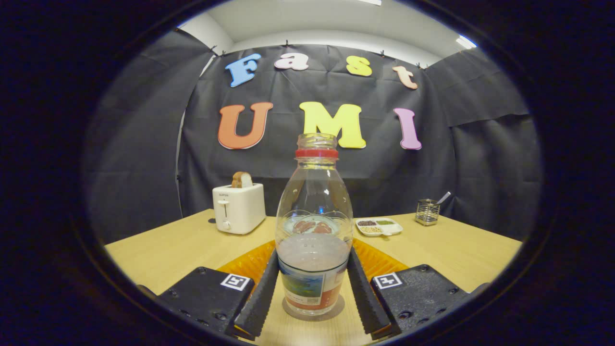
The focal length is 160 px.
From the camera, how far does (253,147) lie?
72.6cm

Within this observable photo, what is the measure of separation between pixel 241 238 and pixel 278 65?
1.12 m

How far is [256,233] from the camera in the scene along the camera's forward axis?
44.8 cm

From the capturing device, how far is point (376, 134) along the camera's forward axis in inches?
29.96

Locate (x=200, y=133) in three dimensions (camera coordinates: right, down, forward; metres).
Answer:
(-0.632, -0.296, 0.697)

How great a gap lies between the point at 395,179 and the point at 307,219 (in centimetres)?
79.9

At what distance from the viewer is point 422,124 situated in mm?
772

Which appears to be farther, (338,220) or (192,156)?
(192,156)

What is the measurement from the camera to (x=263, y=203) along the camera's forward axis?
1.971 ft

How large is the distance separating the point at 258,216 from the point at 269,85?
2.706 feet

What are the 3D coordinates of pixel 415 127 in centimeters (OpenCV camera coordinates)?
(64.9, -37.1, 77.0)

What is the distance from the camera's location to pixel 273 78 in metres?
0.75

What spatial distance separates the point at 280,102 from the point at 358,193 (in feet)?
2.25

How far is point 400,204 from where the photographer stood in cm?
75.2

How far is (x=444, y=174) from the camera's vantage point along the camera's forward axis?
30.00 inches

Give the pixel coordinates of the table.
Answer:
[182,250]

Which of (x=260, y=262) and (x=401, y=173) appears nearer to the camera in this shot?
(x=260, y=262)

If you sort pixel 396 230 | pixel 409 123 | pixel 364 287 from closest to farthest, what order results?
pixel 364 287
pixel 396 230
pixel 409 123
